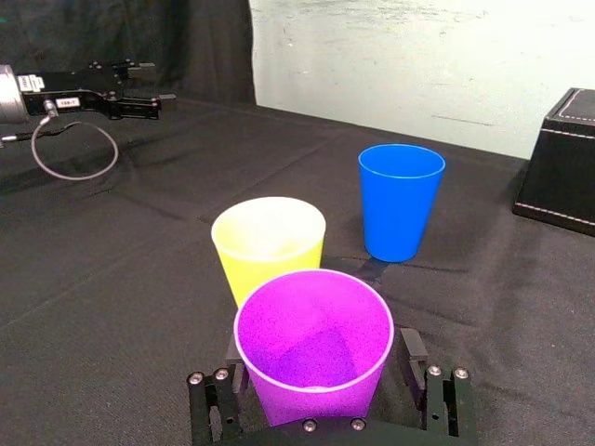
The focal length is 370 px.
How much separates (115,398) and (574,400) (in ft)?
0.840

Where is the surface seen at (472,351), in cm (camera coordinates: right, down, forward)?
(10.7, 7.7, 22.7)

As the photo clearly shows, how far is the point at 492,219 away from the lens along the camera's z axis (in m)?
0.350

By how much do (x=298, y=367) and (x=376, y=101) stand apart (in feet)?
2.463

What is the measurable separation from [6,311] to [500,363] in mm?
344

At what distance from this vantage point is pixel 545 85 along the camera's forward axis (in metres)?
0.619

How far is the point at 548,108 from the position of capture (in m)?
0.631

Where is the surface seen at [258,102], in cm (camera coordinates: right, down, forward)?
(-12.4, -36.9, 106.8)

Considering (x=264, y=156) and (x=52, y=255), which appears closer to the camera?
(x=52, y=255)

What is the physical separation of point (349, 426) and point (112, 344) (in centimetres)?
18.7

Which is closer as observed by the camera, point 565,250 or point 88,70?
point 565,250

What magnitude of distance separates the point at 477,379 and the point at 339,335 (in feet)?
0.300

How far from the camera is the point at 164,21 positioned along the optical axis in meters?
0.825

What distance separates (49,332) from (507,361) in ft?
0.987

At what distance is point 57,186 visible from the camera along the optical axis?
0.442 meters

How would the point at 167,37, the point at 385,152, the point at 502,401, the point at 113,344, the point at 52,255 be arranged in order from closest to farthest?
the point at 502,401, the point at 113,344, the point at 385,152, the point at 52,255, the point at 167,37

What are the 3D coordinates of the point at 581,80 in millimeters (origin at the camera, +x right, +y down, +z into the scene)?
(454, -241, 588)

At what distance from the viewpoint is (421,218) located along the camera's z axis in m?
0.278

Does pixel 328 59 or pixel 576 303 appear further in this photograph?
pixel 328 59

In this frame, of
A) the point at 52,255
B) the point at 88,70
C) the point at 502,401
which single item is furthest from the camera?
the point at 88,70

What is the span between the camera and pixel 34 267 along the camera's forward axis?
1.026 feet

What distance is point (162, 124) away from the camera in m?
0.635

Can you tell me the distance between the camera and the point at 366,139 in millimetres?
534
